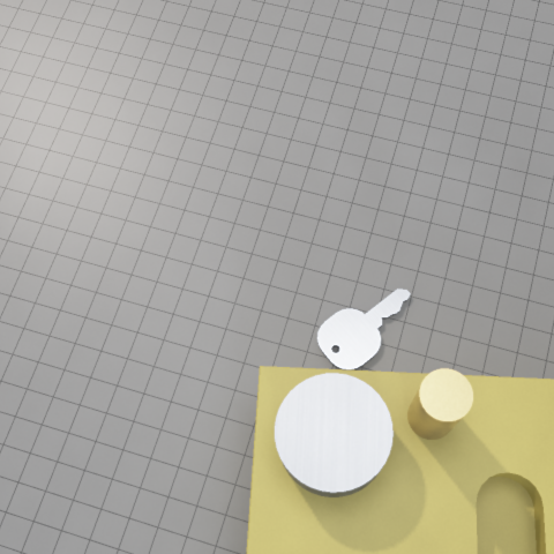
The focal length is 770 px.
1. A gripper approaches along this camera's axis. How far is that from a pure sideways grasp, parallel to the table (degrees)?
Roughly 69°
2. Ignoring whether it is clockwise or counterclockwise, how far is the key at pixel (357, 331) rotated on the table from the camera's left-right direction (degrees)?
Roughly 38°
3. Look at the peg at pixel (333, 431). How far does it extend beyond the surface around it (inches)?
Roughly 1 inch
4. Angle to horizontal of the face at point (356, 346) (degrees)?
Roughly 0°
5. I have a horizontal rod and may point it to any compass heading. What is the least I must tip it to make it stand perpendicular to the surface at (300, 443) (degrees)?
Roughly 90°
